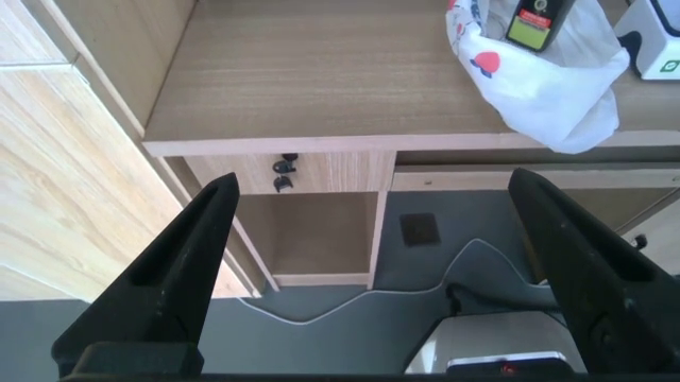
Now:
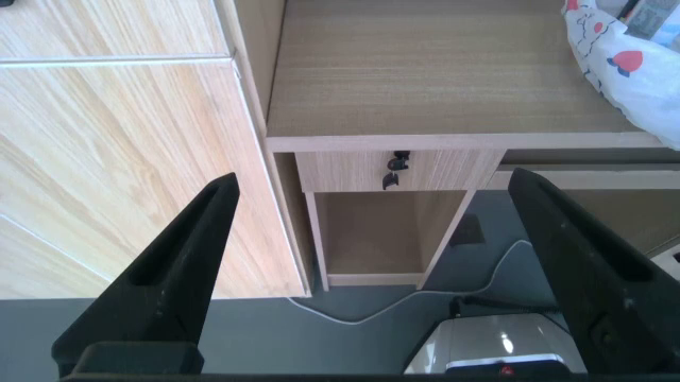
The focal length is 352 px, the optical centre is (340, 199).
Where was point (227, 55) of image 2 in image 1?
[65, 61]
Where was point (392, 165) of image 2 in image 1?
[277, 167]
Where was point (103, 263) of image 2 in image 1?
[30, 266]
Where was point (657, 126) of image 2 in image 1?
[524, 127]
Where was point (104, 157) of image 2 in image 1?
out of view
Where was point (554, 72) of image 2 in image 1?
[447, 72]
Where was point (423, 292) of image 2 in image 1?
[375, 291]
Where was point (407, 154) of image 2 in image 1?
[295, 157]
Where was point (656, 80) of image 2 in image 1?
[515, 80]
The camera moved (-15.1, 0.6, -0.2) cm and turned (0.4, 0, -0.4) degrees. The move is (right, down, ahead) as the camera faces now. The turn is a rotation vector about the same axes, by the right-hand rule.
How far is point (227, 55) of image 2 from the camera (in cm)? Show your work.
Match in image 1: (65, 61)
Lens distortion: small
With the camera's turn undone = (65, 61) rotated by (-0.4, 0, 0.4) degrees = (67, 62)
Disparity in x = 67 - 227 = -160 px
Pixels from centre = 67 - 340 = -273 px
Depth = (focal length · move right - pixels from centre · move ahead) / disparity = (352 · (-15.1) - (-273) · (-0.2)) / (-160) = (-5315.2 - 54.6) / (-160) = -5369.8 / (-160) = 33.6 cm
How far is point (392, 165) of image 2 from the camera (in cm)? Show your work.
Match in image 1: (277, 167)
Lens distortion: small
With the camera's turn undone = (277, 167) rotated by (-0.4, 0, 0.4) degrees = (277, 169)
Disparity in x = 277 - 392 = -115 px
Pixels from centre = 277 - 340 = -63 px
Depth = (focal length · move right - pixels from centre · move ahead) / disparity = (352 · (-15.1) - (-63) · (-0.2)) / (-115) = (-5315.2 - 12.6) / (-115) = -5327.8 / (-115) = 46.3 cm
